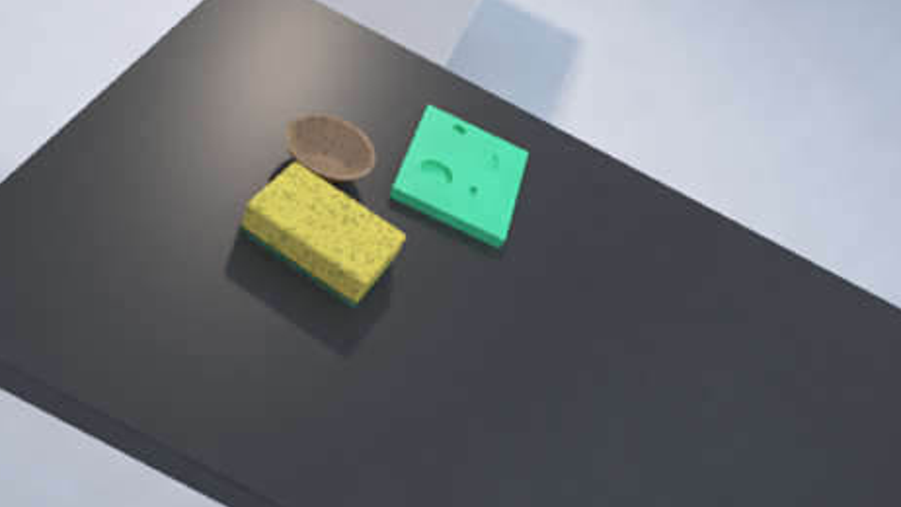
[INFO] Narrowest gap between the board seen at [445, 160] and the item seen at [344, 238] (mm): 65
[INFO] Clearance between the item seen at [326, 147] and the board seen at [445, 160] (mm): 27
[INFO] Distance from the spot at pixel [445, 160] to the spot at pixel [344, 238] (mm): 187
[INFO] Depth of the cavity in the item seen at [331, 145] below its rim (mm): 19
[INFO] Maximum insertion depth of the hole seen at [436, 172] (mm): 6
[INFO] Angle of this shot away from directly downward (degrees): 49
